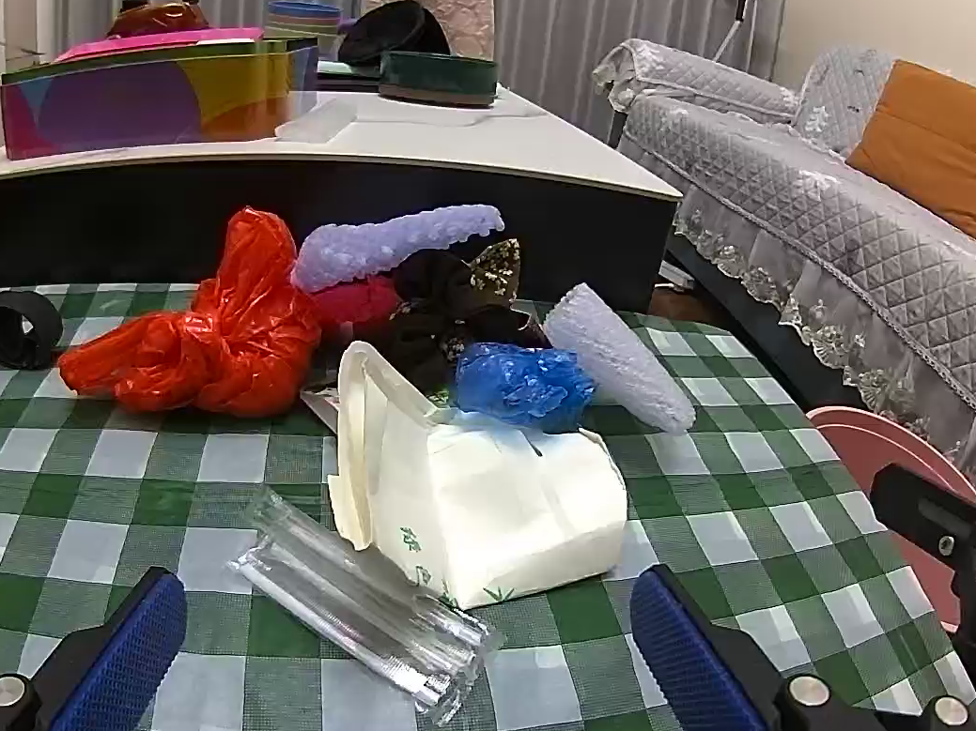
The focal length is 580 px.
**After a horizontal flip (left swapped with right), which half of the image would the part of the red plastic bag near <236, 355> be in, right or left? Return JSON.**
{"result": "right"}

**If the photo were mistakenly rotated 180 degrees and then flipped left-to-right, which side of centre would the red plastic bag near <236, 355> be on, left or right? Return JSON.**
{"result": "left"}

